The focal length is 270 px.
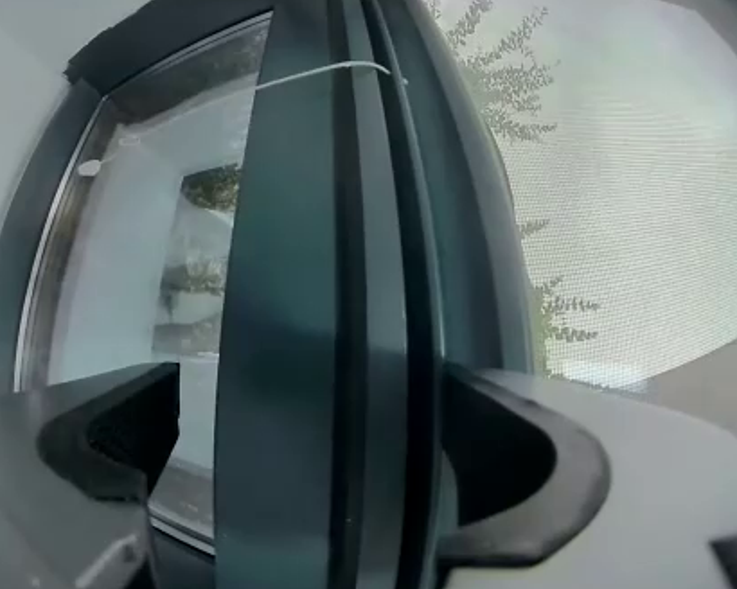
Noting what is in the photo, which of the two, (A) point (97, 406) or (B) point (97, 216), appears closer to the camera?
(A) point (97, 406)

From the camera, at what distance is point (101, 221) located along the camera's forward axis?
371mm

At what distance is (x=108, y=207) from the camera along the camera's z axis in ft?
1.240

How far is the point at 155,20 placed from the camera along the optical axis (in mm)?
230

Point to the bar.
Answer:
(331, 320)

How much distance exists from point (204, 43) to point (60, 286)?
559 mm

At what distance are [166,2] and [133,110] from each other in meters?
0.304

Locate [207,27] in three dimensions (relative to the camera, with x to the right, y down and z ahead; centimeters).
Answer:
(-26.7, -46.6, 28.0)

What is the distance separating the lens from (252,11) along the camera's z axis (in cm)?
27.5

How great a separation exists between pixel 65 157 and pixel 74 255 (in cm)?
22.0

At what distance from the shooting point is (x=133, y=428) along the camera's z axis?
55 millimetres

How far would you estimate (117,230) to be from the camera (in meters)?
0.367

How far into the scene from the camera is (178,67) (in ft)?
1.100

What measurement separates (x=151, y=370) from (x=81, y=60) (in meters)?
0.731

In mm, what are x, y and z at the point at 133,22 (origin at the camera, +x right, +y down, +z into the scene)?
(-402, -474, 214)

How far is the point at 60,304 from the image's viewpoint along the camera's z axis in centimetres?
32.7
